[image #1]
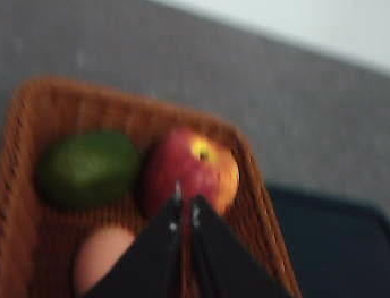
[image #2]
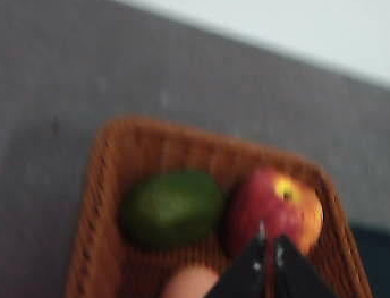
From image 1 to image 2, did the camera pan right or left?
left

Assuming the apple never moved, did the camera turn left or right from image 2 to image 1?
right

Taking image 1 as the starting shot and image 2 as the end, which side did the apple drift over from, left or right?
left

